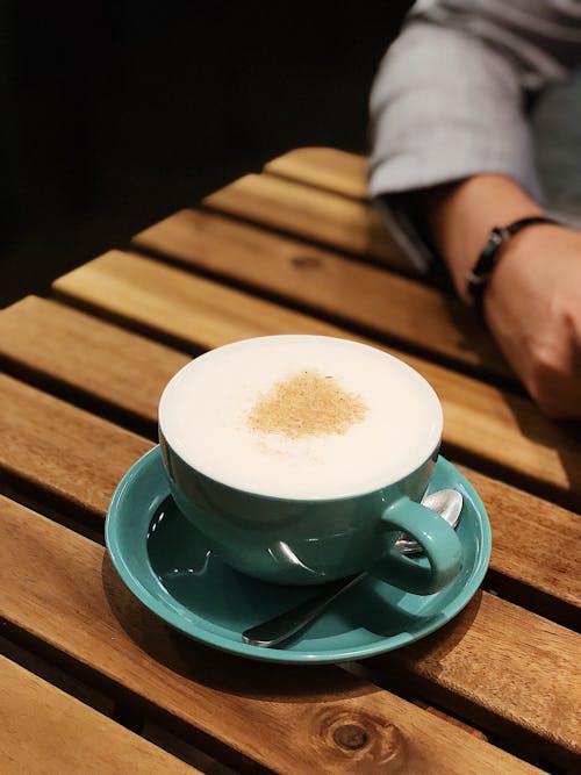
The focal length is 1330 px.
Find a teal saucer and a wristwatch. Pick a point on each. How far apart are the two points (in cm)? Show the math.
Teal saucer: at (251, 601), depth ≈ 52.9 cm
Wristwatch: at (493, 255), depth ≈ 73.3 cm
Offset across the image ≈ 20.3 cm
Depth offset = 73.3 - 52.9 = 20.4 cm
Total distance = sqrt(offset across the image^2 + depth offset^2) = sqrt(20.3^2 + 20.4^2) = 28.8 cm
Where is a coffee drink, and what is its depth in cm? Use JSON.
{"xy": [301, 417], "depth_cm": 52.6}
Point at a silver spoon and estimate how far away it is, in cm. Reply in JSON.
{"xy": [339, 587], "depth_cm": 53.1}
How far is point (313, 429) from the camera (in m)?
0.523
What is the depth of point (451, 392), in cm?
67.7
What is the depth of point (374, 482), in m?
0.499
